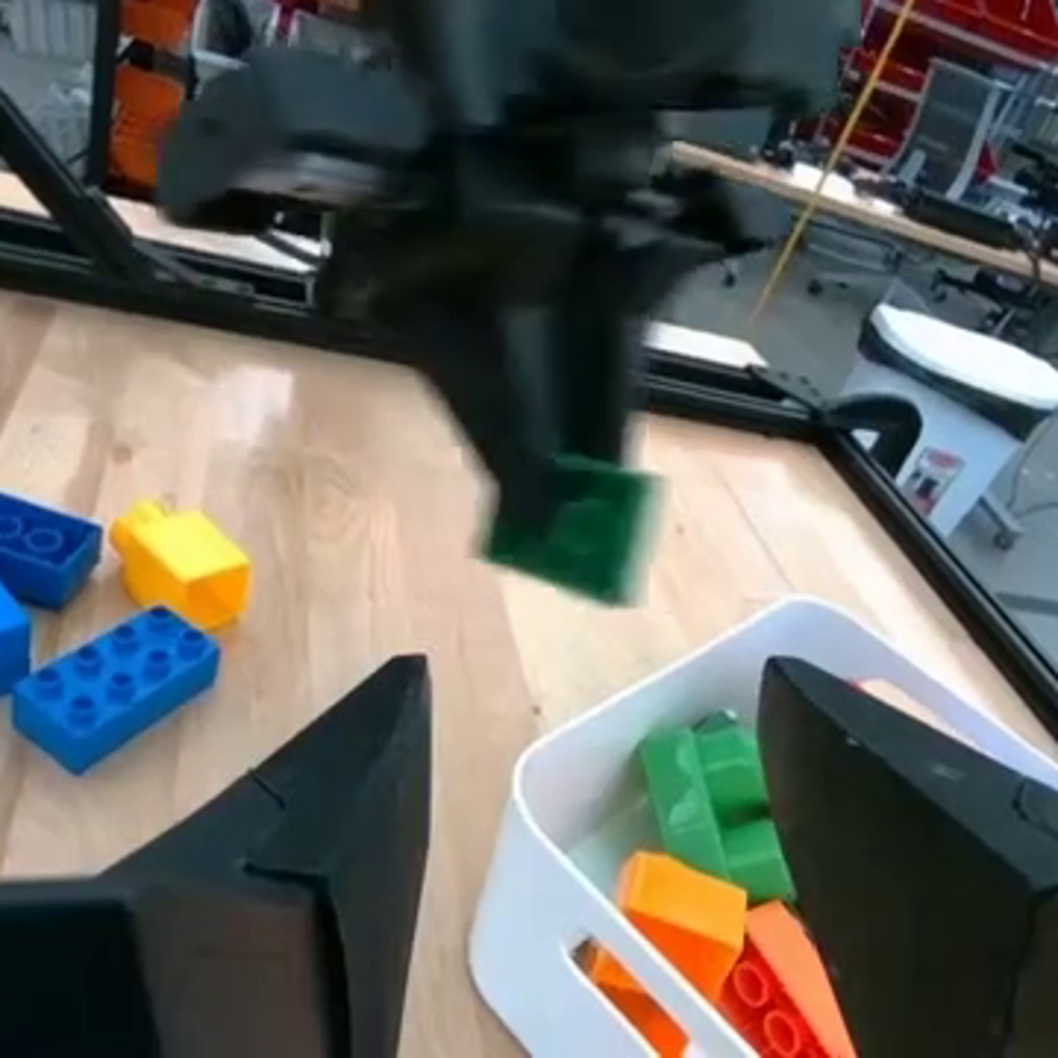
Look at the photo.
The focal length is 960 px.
<question>To bring the green brick at (x=668, y=750) into the middle of the view after focusing on the blue brick at (x=92, y=700), should I tell the operator to pan left or right? Answer in JSON.</question>
<answer>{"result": "right"}</answer>
<question>If I tell you to grab whichever is farther right in the image, which do you take, the green brick at (x=668, y=750) or the blue brick at (x=92, y=700)? Answer in JSON.</question>
<answer>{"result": "the green brick"}</answer>
